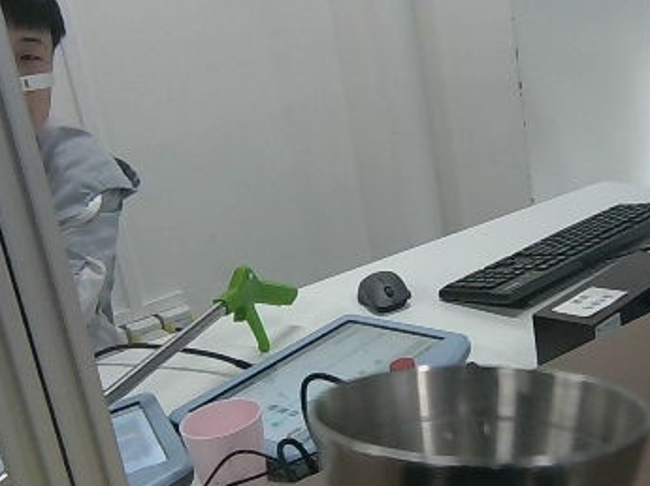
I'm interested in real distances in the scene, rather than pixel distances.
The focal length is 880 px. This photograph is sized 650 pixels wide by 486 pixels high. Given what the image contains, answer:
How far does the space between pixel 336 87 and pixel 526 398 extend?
2713 mm

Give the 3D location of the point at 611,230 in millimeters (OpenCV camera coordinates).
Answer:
(443, -19, 1325)

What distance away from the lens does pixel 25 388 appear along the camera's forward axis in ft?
1.677

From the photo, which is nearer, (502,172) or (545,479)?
(545,479)

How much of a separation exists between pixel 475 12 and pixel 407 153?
1.534 ft

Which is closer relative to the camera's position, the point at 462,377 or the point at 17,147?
the point at 462,377

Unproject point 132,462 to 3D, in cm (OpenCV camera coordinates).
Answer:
(-18.8, 21.6, 87.7)

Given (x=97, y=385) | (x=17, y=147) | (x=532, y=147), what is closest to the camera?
(x=17, y=147)

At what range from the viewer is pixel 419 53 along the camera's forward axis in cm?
256.4

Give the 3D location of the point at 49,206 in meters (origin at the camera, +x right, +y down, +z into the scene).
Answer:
(-0.153, -0.020, 0.505)

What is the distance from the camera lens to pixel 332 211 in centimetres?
288.7

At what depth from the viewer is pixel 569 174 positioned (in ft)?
8.068

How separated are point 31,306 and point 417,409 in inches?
14.88

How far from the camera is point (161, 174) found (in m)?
2.582

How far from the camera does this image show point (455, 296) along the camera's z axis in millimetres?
1221

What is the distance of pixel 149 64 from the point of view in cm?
252.2

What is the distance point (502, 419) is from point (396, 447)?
0.022m

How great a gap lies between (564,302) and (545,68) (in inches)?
59.49

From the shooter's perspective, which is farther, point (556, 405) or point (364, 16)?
point (364, 16)

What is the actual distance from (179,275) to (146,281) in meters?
0.103

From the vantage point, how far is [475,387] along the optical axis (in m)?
0.176

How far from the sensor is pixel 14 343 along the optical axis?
505mm

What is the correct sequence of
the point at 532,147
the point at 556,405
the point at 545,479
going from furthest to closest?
the point at 532,147 > the point at 556,405 > the point at 545,479
